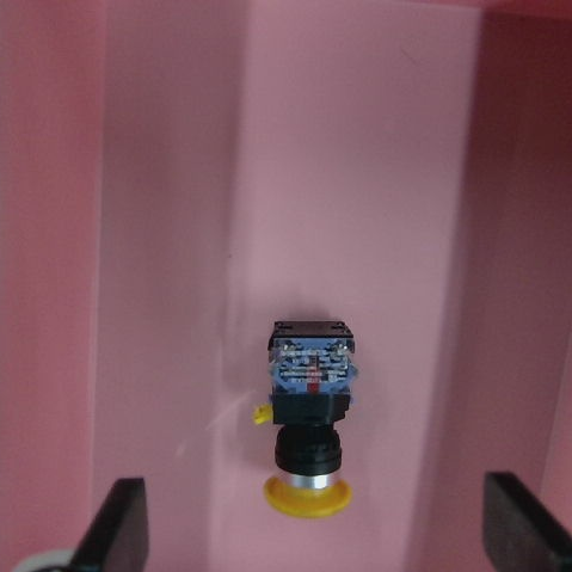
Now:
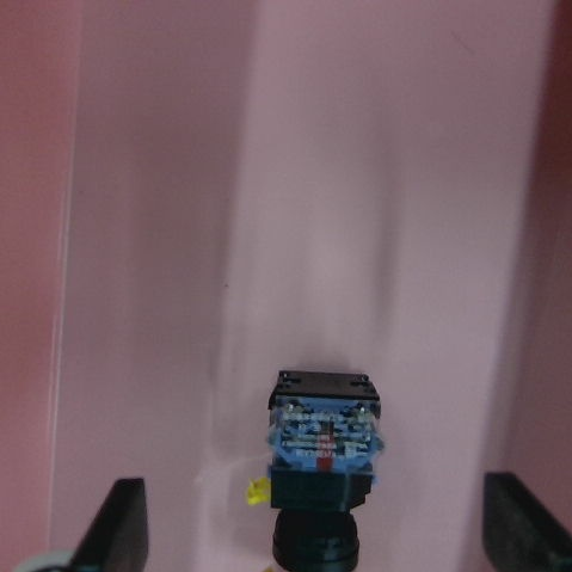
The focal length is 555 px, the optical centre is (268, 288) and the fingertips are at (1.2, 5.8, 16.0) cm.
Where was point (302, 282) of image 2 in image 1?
[290, 250]
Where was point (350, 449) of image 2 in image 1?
[332, 376]
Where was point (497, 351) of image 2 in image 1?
[445, 299]
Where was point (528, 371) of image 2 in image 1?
[471, 313]
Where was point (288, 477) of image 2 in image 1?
[286, 399]
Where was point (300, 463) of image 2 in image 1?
[294, 389]
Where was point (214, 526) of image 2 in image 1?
[226, 449]
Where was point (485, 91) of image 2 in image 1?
[428, 94]
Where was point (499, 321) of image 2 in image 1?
[446, 276]
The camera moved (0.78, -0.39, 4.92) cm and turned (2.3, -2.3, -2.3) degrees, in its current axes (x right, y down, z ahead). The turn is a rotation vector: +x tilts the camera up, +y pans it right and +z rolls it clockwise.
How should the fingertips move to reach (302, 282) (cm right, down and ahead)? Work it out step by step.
Same point in image 1: (290, 250)
Lens distortion: small
With the camera's turn undone = (290, 250) rotated by (-2.3, 2.3, 2.3) degrees = (313, 274)
Shift in x = 313 - 302 = 11 px
Pixels from centre = 313 - 268 = 45 px
Depth = (focal length · move right - pixels from centre · move ahead) / shift = (555 · 0.78 - 45 · 4.92) / 11 = (432.9 - 221.4) / 11 = 211.5 / 11 = 19.2 cm
Right of the camera = (x - centre x) · depth / focal length = (302 - 268) · 19.2 / 555 = 1.2 cm
Down from the camera = (y - centre y) · depth / focal length = (282 - 288) · 19.2 / 555 = -0.2 cm
Offset = (right, down, depth) - fingertips = (1.2, -0.2, 19.2) - (1.2, 5.8, 16.0) = (0.0, -6.0, 3.2) cm
Would closing now pinch that exact spot? no
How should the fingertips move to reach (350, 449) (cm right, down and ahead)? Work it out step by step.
Same point in image 1: (332, 376)
Lens distortion: small
With the camera's turn undone = (332, 376) rotated by (-2.3, 2.3, 2.3) degrees = (351, 403)
Shift in y = 403 - 449 = -46 px
Pixels from centre = 403 - 288 = 115 px
Depth = (focal length · move down - pixels from centre · move ahead) / shift = (555 · (-0.39) - 115 · 4.92) / (-46) = (-216.45 - 565.8) / (-46) = -782.25 / (-46) = 17.0 cm
Right of the camera = (x - centre x) · depth / focal length = (350 - 268) · 17.0 / 555 = 2.5 cm
Down from the camera = (y - centre y) · depth / focal length = (449 - 288) · 17.0 / 555 = 4.9 cm
Offset = (right, down, depth) - fingertips = (2.5, 4.9, 17.0) - (1.2, 5.8, 16.0) = (1.3, -0.9, 1.0) cm
Would closing now pinch that exact spot? maybe
